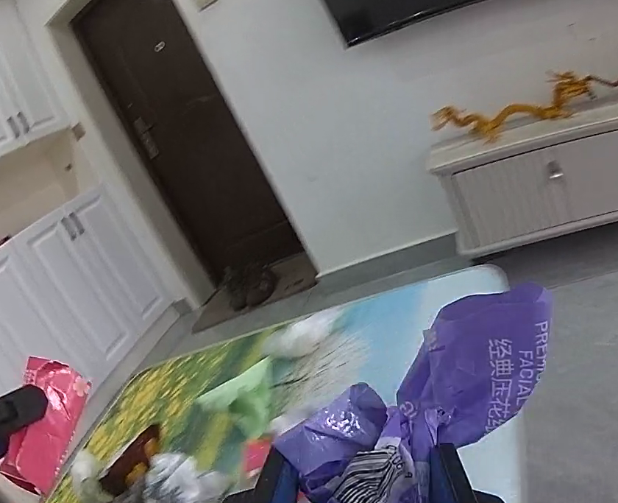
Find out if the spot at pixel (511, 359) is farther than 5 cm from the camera yes
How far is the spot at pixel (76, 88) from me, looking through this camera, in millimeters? approximately 2219 mm
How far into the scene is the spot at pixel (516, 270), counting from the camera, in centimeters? approximately 128.3 cm
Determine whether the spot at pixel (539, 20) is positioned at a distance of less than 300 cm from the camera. yes
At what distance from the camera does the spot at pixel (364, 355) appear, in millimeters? approximately 418 mm
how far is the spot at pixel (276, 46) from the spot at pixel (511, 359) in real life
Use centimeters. approximately 154.3 cm
